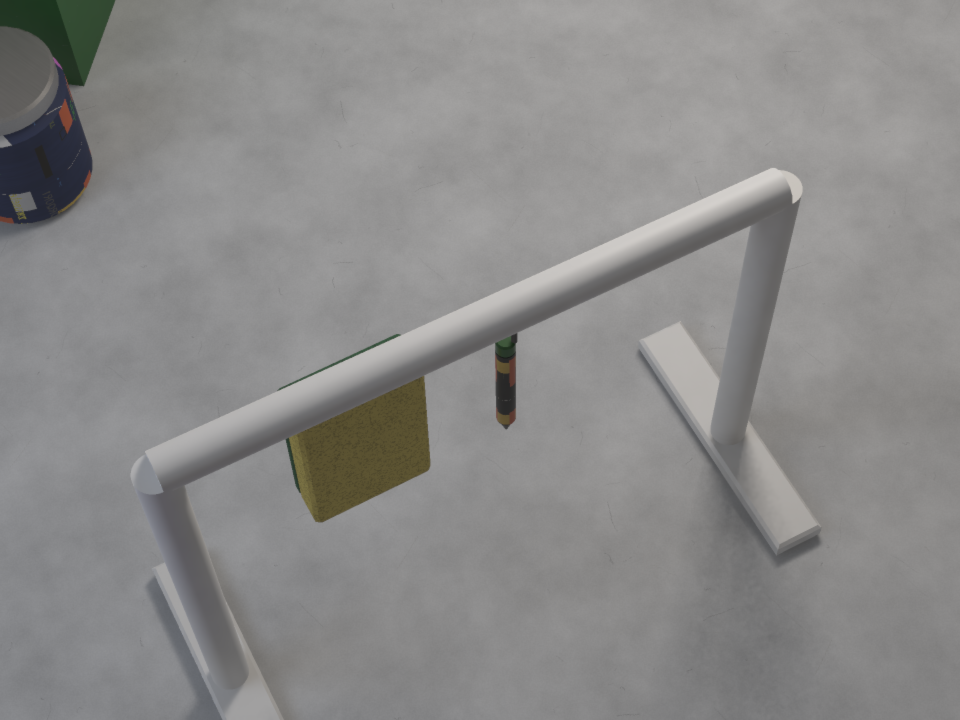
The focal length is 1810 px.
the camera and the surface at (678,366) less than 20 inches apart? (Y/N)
N.
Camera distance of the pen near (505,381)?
34.9 inches.
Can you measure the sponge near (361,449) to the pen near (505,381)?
3.1 inches.
